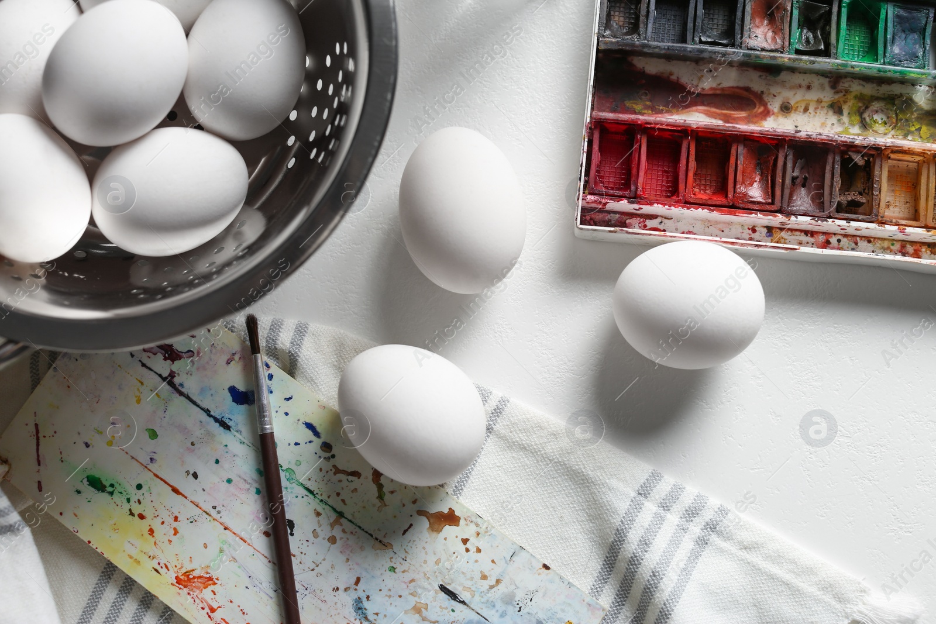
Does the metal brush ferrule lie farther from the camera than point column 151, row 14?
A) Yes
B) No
A
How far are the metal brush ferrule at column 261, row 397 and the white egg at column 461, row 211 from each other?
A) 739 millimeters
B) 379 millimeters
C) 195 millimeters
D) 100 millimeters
D
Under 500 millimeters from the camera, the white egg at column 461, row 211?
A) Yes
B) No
A
